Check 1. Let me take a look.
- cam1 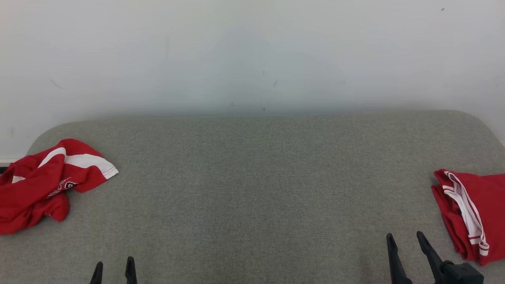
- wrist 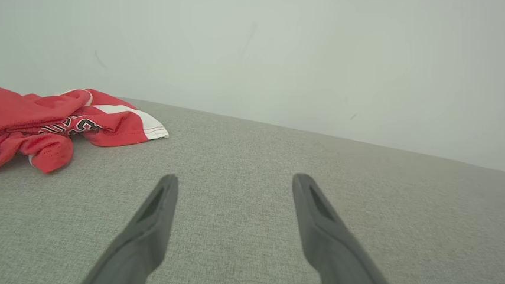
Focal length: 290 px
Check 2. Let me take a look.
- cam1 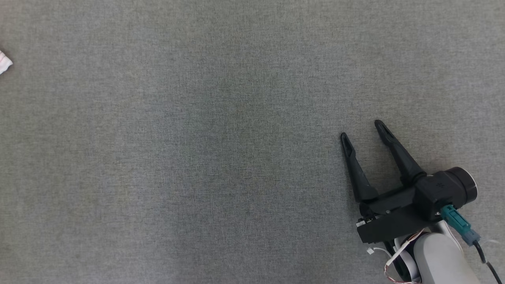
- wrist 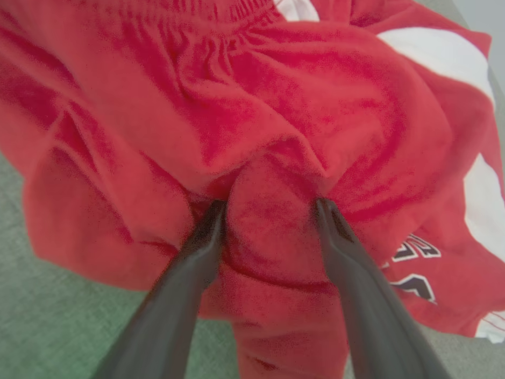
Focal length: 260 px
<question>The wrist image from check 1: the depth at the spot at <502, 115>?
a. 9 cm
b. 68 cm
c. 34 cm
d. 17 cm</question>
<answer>b</answer>
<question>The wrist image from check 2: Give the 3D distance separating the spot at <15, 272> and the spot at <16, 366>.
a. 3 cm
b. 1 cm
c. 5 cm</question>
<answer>a</answer>
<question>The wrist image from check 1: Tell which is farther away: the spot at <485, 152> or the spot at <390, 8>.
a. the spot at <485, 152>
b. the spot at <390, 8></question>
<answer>a</answer>
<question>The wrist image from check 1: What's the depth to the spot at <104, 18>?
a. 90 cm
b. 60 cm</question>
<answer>b</answer>
